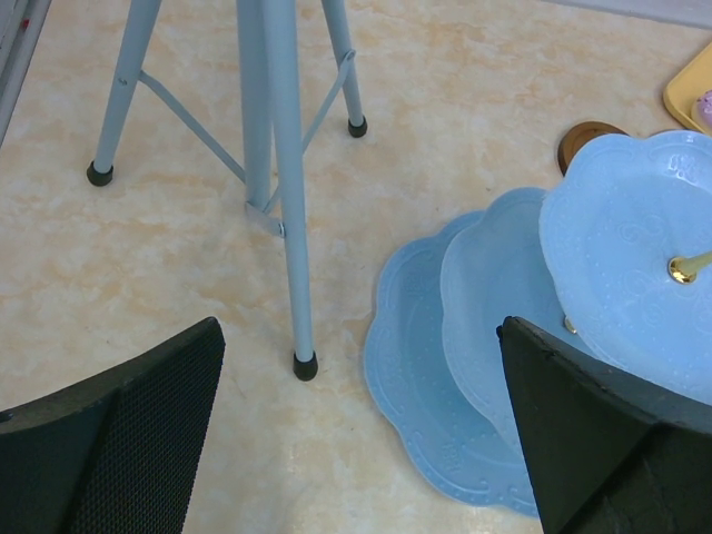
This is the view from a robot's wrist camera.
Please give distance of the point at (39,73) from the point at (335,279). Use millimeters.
About 345 mm apart.

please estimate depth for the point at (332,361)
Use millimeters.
It's roughly 398 mm from the lens.

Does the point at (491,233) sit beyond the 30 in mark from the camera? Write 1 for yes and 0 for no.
0

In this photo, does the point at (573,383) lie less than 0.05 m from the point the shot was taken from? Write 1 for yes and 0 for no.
0

